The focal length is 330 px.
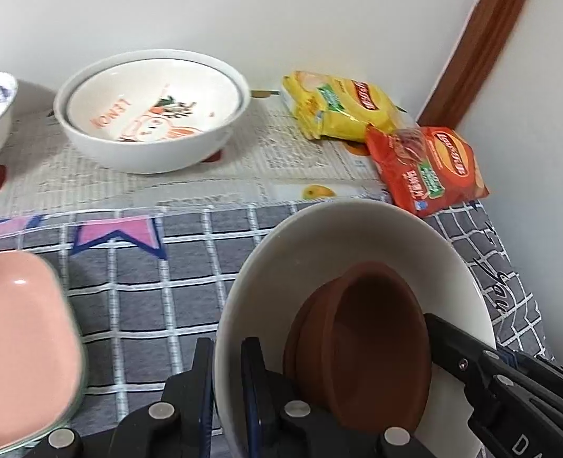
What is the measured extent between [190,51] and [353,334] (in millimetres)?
390

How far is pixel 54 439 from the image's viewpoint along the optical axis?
0.049 metres

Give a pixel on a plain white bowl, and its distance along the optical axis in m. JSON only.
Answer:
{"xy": [343, 257], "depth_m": 0.136}

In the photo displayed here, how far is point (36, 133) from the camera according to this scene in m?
0.299

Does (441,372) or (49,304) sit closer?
(441,372)

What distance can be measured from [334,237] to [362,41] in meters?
0.444

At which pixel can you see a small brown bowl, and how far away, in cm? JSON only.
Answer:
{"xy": [374, 347], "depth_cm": 13.0}

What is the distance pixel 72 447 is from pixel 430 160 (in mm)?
399

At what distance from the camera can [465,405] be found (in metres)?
0.114

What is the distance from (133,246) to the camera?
0.246 m

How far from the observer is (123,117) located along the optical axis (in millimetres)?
324

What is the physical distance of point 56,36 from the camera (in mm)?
264

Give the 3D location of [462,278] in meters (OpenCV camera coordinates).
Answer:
(0.083, 0.019, 0.130)

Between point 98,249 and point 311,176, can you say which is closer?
point 98,249

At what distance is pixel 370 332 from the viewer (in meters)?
0.132

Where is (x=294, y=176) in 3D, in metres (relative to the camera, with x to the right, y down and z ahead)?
(0.015, -0.057, 0.350)

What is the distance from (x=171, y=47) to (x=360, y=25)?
0.275 meters

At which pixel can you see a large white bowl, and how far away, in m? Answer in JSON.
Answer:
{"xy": [153, 120], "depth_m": 0.330}

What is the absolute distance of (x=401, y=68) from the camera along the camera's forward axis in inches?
19.94

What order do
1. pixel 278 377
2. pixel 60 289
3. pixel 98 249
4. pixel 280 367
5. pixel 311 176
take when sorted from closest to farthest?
pixel 278 377, pixel 280 367, pixel 60 289, pixel 98 249, pixel 311 176
